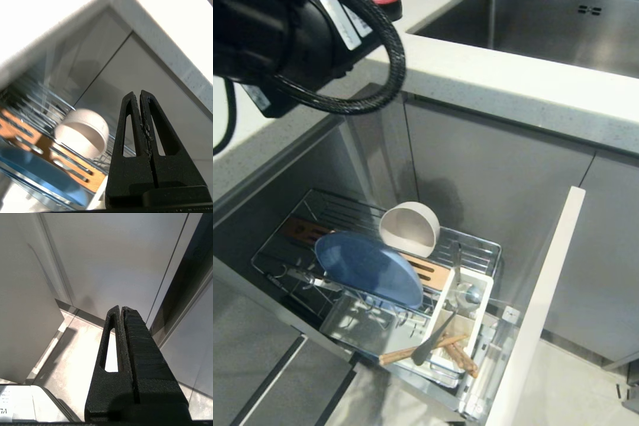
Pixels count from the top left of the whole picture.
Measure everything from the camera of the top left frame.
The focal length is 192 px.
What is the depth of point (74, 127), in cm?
43.2
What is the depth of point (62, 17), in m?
0.196
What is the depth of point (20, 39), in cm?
17.5
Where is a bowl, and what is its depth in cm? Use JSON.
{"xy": [82, 134], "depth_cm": 43.9}
